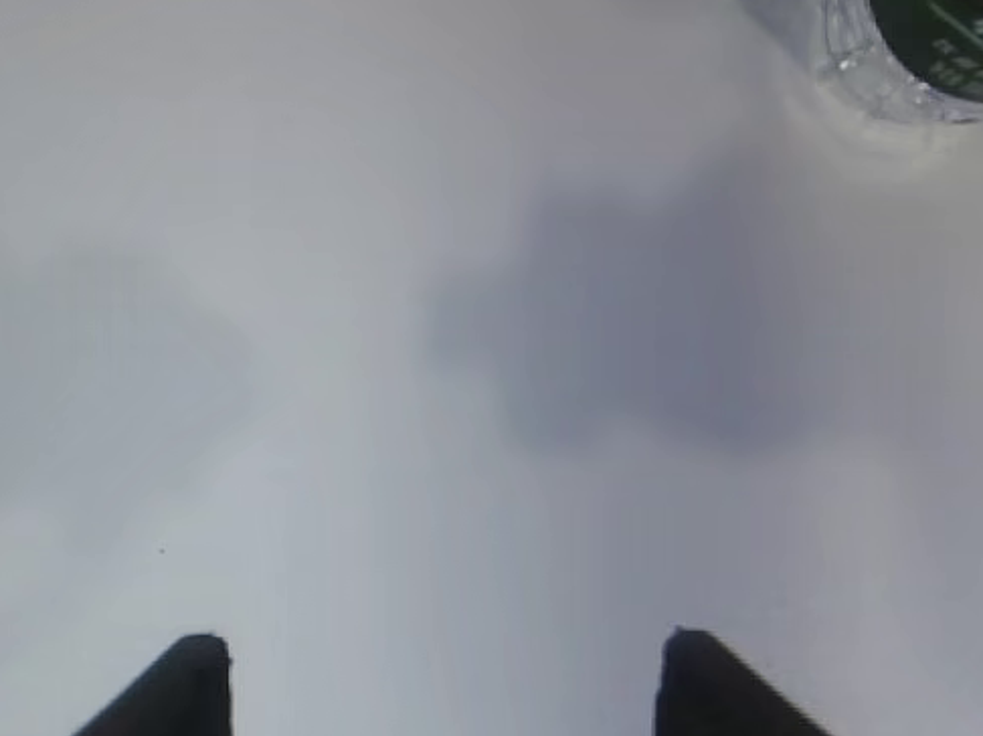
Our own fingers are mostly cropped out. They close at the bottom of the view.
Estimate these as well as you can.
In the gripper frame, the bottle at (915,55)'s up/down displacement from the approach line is three inches up.
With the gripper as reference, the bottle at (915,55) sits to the right.
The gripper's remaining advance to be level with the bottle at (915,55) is five inches.
